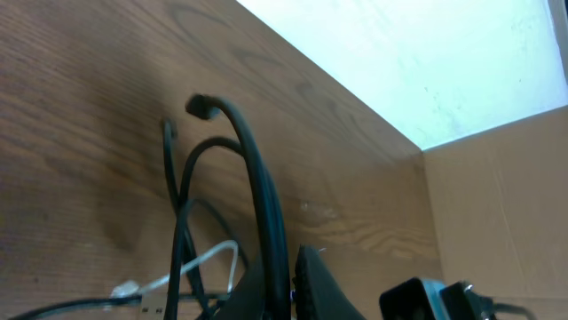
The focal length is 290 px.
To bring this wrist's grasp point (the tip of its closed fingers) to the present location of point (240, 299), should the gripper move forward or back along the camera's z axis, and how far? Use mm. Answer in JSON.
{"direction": "back", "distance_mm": 34}

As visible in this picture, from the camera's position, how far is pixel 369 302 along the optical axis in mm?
496

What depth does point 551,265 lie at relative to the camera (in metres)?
0.625

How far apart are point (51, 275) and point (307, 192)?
1.070ft

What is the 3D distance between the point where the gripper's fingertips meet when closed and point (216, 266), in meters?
0.247

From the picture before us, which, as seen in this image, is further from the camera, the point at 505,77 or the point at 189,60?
the point at 505,77

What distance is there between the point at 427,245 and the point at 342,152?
0.387 metres

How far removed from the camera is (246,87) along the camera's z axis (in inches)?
16.93

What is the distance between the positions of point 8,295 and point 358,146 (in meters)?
0.570

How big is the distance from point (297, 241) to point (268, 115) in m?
0.195

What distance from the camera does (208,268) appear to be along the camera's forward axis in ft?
1.013

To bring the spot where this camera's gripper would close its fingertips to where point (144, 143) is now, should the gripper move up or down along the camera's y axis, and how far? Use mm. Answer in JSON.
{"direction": "up", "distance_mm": 51}

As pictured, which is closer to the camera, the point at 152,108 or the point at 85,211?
the point at 85,211

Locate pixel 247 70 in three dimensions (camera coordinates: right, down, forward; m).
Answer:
(-0.061, -0.138, 0.443)

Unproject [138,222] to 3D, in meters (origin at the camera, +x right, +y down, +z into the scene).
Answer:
(-0.142, 0.059, 0.272)

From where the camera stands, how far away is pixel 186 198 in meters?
0.308

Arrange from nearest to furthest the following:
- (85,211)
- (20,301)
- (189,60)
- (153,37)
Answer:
1. (20,301)
2. (85,211)
3. (153,37)
4. (189,60)

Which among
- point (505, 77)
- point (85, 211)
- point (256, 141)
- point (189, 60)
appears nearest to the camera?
point (85, 211)

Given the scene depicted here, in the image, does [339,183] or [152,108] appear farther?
[339,183]

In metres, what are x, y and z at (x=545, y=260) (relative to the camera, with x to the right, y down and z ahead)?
(0.576, 0.224, 0.635)

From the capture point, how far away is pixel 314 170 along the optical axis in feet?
1.609

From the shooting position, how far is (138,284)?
25.7cm

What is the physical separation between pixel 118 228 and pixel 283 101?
1.025ft

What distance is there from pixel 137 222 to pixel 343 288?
0.332 m

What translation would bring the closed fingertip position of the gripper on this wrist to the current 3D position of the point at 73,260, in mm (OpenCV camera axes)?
(-171, 47, 134)

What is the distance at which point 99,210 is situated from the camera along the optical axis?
0.253m

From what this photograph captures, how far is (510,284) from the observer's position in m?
0.663
